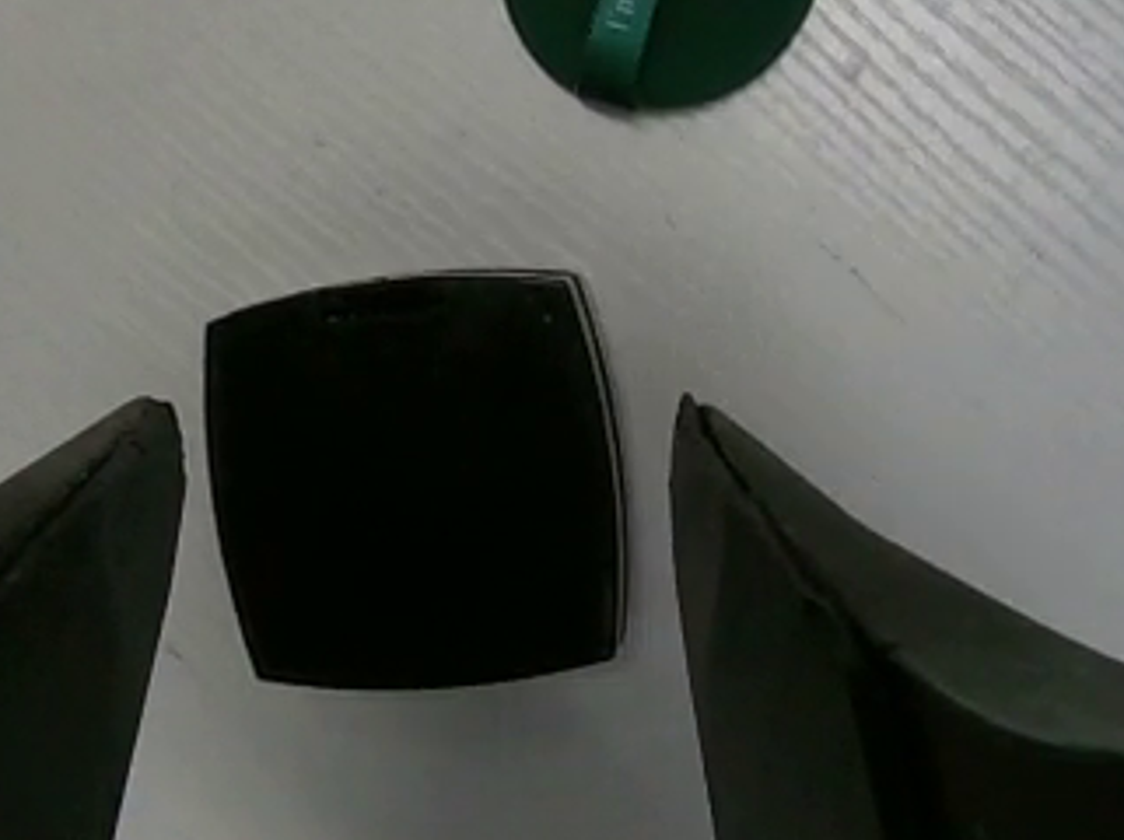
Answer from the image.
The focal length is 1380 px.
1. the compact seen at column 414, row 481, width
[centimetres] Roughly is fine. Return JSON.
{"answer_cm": 7}
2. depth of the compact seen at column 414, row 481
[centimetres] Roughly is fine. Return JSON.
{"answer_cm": 22}
